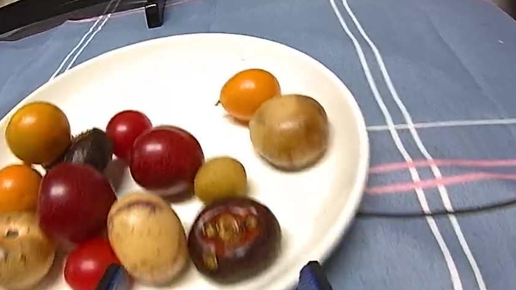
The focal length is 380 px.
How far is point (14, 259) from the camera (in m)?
0.15
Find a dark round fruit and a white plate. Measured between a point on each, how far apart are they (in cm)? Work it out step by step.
Dark round fruit: pixel (236, 235), depth ≈ 15.8 cm
White plate: pixel (171, 79), depth ≈ 29.1 cm
Offset in the image plane ≈ 11.2 cm
Depth offset = 29.1 - 15.8 = 13.3 cm
Total distance = sqrt(offset in the image plane^2 + depth offset^2) = sqrt(11.2^2 + 13.3^2) = 17.4 cm
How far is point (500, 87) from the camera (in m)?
0.22
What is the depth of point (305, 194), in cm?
19.2
